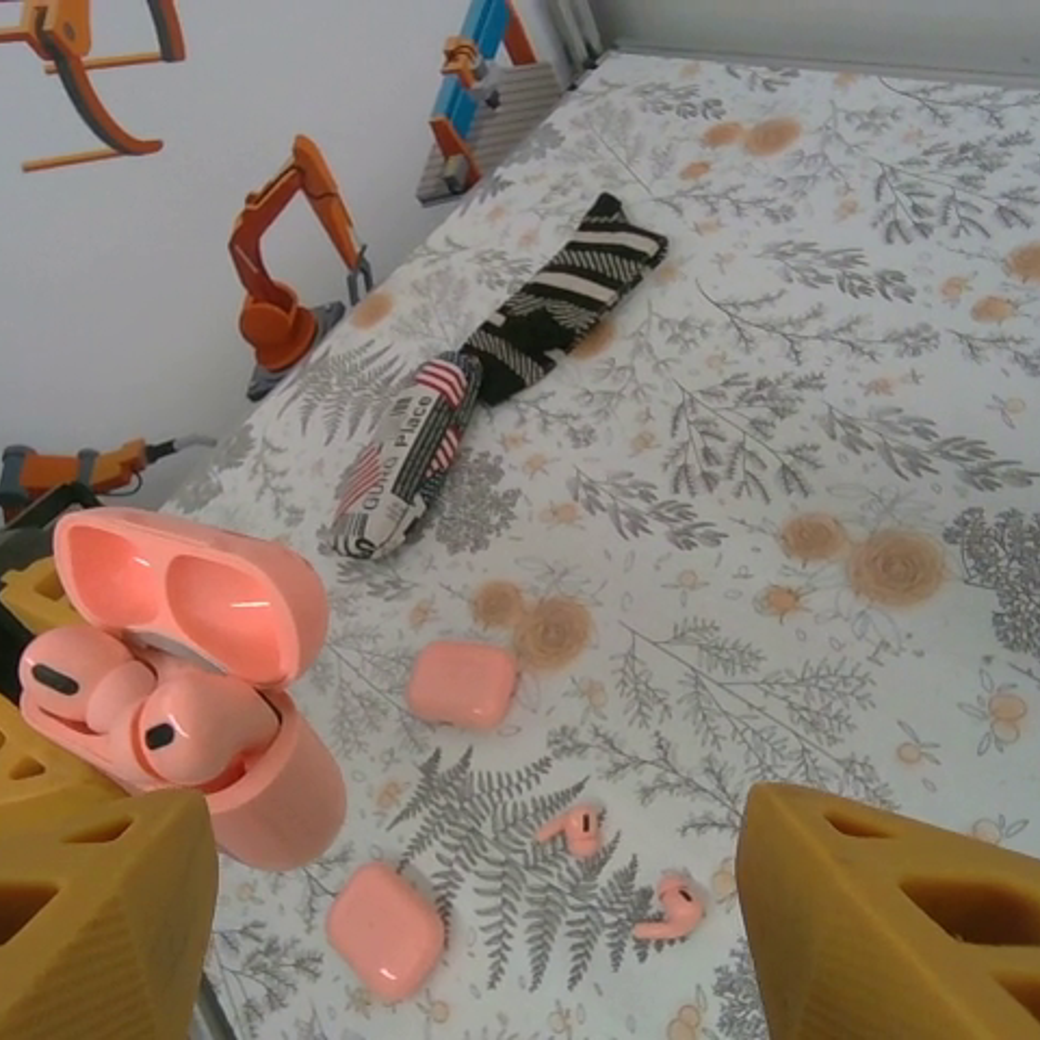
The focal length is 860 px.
breadth of the pink case at pixel 386,930	0.06 m.
the pink case at pixel 386,930 camera range	0.39 m.
the salmon-pink charging case at pixel 154,579 distance from lens	0.13 m.
